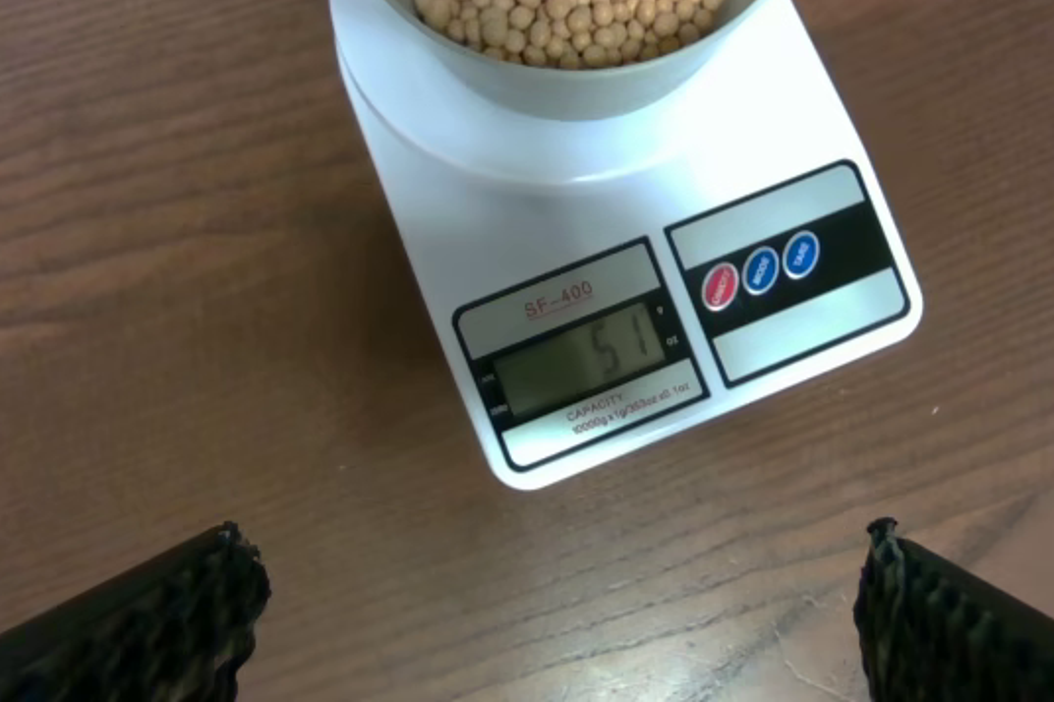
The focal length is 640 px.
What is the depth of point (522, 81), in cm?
16.6
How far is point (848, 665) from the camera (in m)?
0.209
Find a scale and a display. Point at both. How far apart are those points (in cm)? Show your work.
Scale: pixel (659, 258), depth ~ 20.7 cm
Display: pixel (606, 349), depth ~ 20.4 cm
Gap across the image ~ 3.4 cm
Depth gap = 20.7 - 20.4 = 0.3 cm
Total distance = sqrt(gap across the image**2 + depth gap**2) = sqrt(3.4**2 + 0.3**2) = 3.4 cm
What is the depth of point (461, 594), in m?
0.209
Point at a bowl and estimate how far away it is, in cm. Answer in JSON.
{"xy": [549, 93], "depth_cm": 17.0}
